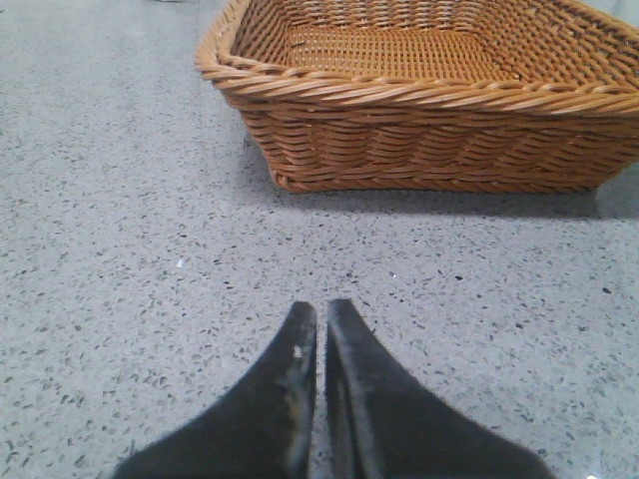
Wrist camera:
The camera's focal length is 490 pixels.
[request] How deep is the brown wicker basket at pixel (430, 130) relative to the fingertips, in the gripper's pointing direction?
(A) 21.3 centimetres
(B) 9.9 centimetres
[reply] B
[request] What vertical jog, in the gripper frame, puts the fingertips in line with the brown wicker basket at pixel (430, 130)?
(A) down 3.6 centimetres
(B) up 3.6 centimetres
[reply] B
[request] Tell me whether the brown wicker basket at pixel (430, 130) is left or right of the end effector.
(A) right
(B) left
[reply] A
